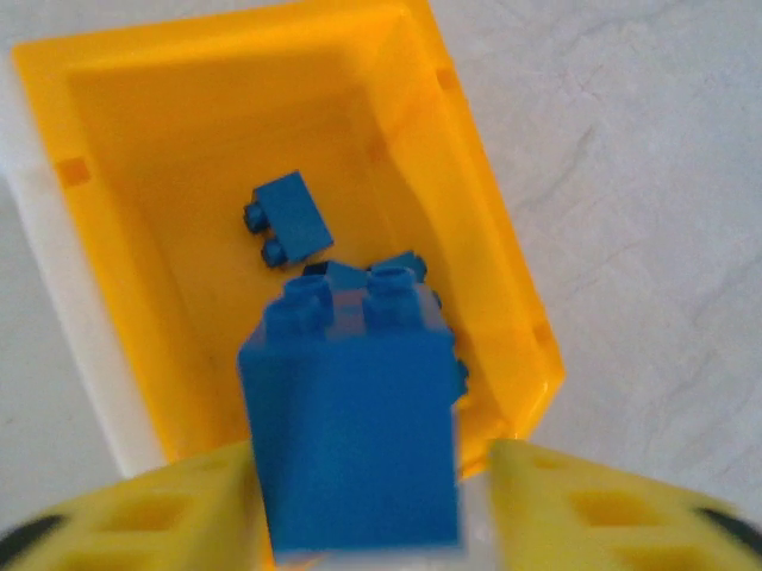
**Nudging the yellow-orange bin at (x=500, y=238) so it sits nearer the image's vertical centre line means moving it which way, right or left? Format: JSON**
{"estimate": "left"}

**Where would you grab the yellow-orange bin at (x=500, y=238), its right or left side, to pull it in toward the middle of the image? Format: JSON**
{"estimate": "left"}

